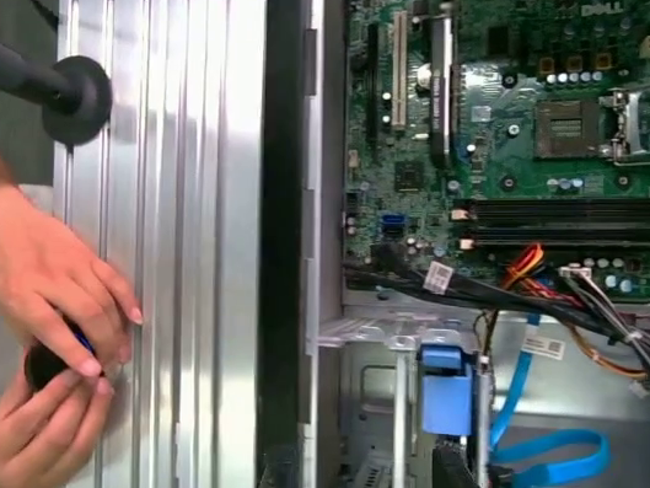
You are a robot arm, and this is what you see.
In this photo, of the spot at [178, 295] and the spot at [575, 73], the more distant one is the spot at [178, 295].
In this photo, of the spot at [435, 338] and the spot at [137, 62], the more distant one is the spot at [137, 62].
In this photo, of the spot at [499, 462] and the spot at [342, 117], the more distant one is the spot at [342, 117].
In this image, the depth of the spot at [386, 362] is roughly 0.375 meters.
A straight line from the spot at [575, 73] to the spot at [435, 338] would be 0.234 meters long.
